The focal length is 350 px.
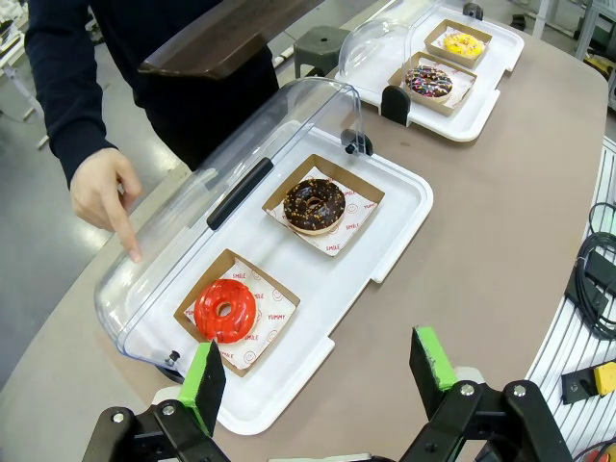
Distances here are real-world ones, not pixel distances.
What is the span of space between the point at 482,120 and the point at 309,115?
0.357 m

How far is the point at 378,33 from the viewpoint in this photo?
0.515 meters

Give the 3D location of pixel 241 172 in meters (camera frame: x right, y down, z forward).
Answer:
(-0.072, -0.068, 0.371)

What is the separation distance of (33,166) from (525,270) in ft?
10.494

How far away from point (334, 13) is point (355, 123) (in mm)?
2513

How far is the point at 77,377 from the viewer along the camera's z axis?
1.382m

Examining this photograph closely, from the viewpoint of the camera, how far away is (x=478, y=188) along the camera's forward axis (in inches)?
20.60

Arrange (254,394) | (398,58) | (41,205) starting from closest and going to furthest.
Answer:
1. (254,394)
2. (398,58)
3. (41,205)

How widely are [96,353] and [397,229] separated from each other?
1.600 meters

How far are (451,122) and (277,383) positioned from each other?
1.713 ft

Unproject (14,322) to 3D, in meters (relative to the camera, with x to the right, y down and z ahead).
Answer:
(-1.863, 0.556, 1.606)

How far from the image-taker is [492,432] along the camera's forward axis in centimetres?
8.6

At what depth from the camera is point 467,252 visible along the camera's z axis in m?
0.481

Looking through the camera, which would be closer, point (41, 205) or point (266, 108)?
point (266, 108)

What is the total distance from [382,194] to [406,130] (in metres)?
0.166

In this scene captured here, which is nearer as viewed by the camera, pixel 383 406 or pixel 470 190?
pixel 383 406

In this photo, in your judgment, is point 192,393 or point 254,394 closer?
point 192,393

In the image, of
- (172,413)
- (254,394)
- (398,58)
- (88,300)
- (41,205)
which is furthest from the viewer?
(41,205)

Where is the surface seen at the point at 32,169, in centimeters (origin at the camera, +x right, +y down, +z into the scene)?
(-225.1, -53.8, 218.6)

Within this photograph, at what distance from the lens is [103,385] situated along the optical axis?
4.430 ft

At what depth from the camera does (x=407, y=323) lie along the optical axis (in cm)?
45.2

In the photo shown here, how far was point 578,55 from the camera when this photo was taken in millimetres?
1395

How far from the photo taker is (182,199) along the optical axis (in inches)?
15.29
